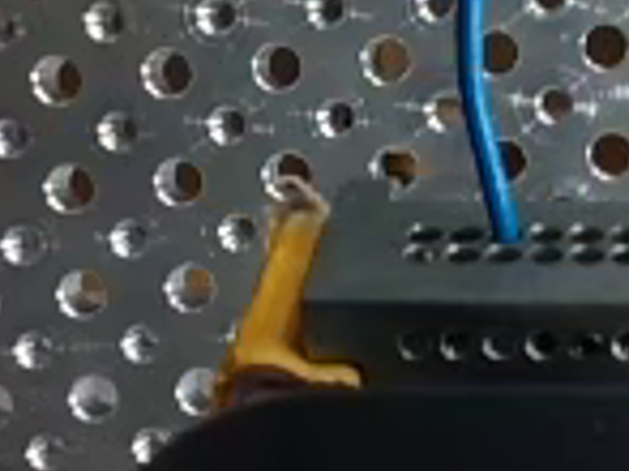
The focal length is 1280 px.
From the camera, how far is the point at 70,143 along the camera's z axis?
24.7 cm

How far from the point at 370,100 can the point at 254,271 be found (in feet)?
0.128

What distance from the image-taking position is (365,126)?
0.777ft

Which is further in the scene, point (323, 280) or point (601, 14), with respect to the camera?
point (601, 14)

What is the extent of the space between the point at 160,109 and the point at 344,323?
0.137 metres

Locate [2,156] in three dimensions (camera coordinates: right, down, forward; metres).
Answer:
(-0.057, -0.015, 0.250)

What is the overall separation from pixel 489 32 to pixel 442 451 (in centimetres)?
15.8

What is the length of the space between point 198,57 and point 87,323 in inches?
2.15

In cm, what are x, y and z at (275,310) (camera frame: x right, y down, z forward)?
(-0.3, 0.7, 12.0)

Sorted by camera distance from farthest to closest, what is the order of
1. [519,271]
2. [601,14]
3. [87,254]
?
1. [87,254]
2. [601,14]
3. [519,271]

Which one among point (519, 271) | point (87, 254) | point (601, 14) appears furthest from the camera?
point (87, 254)

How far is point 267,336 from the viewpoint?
0.383 ft

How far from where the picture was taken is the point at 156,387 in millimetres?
253

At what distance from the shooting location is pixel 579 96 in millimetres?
229

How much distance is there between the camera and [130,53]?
24.2cm

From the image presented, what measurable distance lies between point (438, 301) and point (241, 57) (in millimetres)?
136

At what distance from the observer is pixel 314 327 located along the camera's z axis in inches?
4.51

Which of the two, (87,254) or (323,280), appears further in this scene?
(87,254)

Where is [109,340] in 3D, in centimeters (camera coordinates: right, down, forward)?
(-3.8, 2.0, 25.3)

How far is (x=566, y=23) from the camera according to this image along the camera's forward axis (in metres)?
0.227

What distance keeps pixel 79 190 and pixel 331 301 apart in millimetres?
145

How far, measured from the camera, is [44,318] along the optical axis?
0.834 ft
